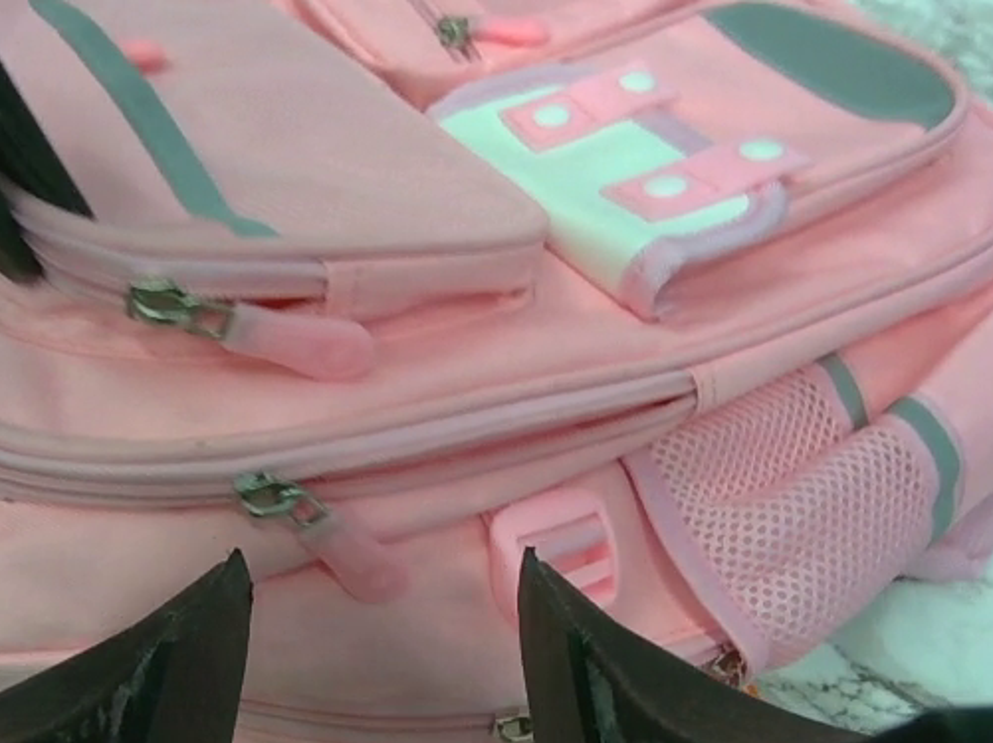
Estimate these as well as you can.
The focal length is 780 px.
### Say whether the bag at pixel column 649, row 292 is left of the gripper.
No.

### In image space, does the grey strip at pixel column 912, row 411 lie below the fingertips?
No.

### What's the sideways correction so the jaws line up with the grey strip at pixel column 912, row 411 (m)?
Right 0.151 meters.

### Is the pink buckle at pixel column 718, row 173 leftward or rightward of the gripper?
Right.

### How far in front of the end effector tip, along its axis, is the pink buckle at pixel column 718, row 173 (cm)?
Approx. 12.6 centimeters.

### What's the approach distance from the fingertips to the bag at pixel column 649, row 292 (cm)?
Approx. 8.2 centimeters.

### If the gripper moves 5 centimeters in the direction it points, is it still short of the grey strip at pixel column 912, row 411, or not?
Yes.

